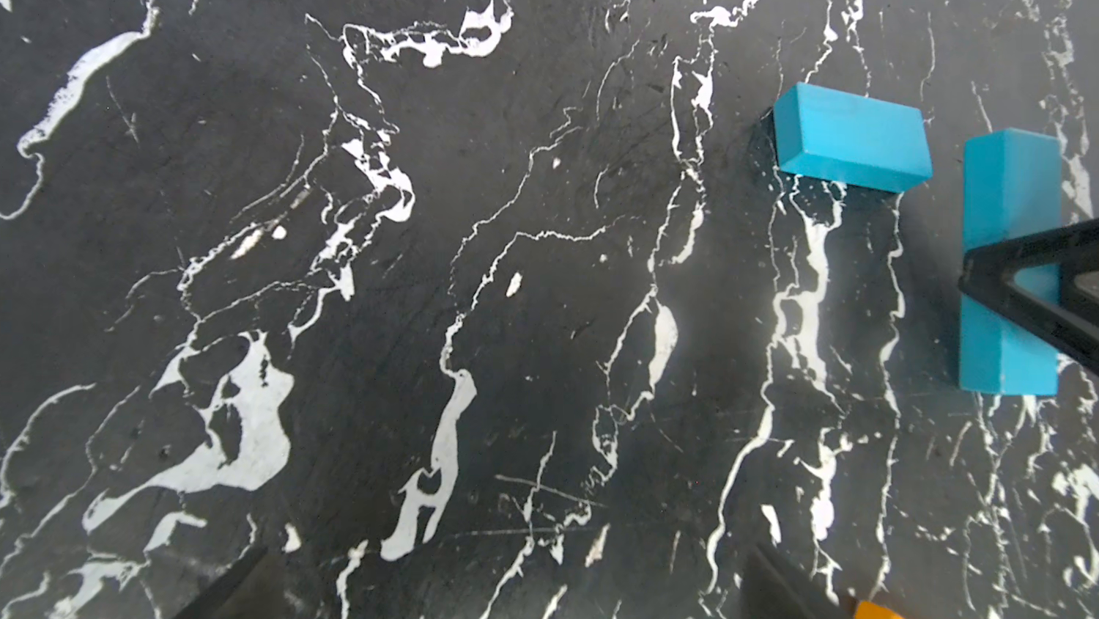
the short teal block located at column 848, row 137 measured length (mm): 64
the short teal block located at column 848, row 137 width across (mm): 33
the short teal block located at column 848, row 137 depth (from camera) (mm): 192
